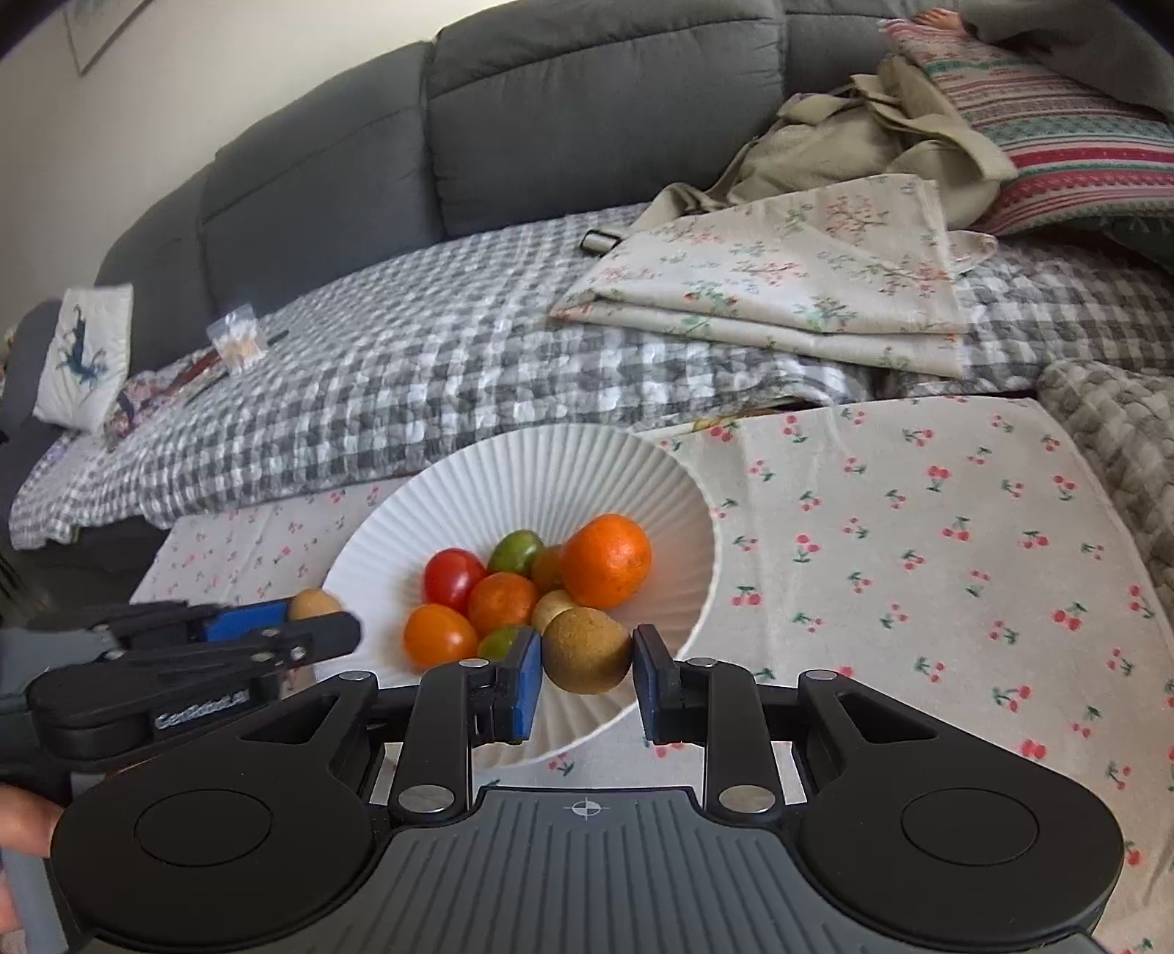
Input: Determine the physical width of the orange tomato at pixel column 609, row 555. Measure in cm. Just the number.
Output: 4.2
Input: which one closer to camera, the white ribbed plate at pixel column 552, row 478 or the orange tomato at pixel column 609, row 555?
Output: orange tomato
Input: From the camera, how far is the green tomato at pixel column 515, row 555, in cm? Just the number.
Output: 28.2
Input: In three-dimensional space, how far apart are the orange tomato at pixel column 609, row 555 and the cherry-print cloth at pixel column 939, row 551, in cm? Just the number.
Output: 16.5
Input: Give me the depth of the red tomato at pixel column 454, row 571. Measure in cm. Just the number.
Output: 27.3
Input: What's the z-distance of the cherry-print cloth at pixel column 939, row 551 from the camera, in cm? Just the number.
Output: 23.1
